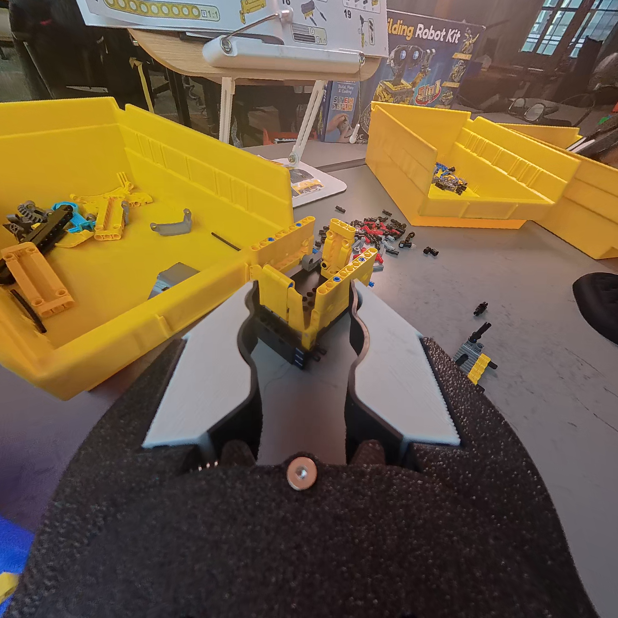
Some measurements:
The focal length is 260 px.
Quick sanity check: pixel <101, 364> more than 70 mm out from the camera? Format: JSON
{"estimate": true}

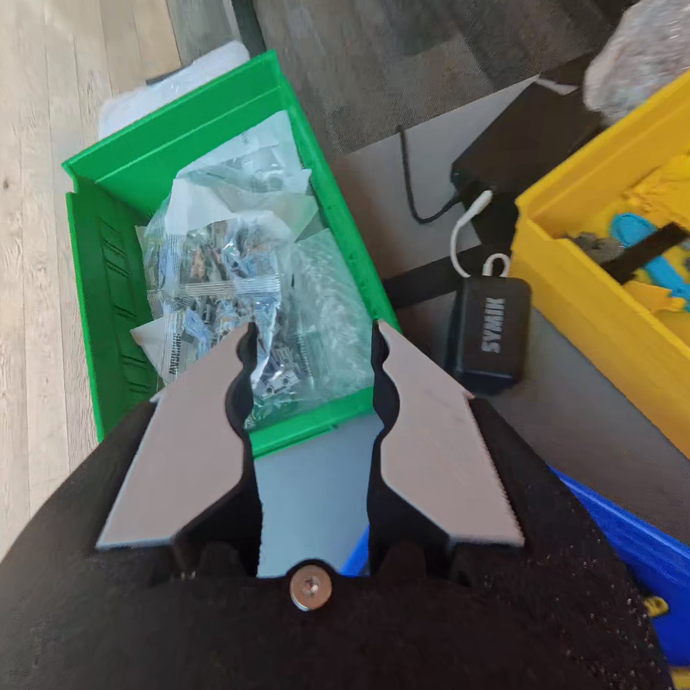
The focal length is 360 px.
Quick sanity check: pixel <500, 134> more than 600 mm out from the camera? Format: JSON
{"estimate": false}

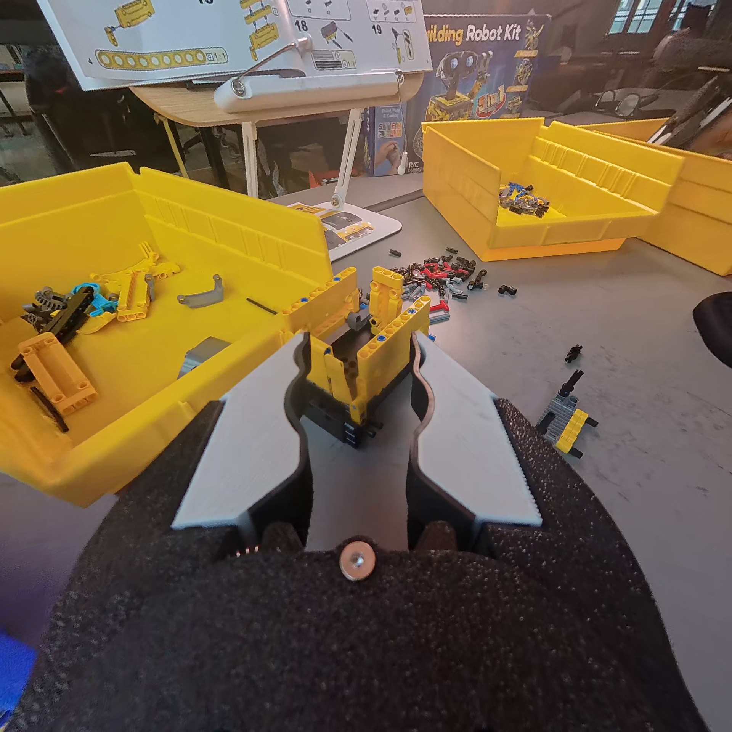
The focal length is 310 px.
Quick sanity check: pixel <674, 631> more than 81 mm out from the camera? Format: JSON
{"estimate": true}

